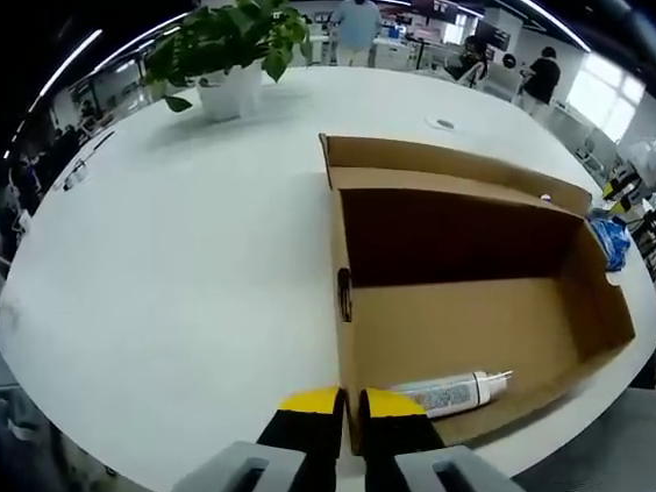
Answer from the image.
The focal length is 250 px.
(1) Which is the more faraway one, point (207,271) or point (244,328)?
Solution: point (207,271)
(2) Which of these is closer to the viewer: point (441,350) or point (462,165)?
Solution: point (441,350)
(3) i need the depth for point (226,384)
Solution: 16.4 cm
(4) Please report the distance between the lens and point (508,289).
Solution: 20.9 cm
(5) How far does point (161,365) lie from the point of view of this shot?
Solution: 16.9 cm
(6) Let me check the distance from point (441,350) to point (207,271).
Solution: 23.3 cm
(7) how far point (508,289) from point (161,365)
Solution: 36.1 cm
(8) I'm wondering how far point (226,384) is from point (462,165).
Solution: 37.8 cm
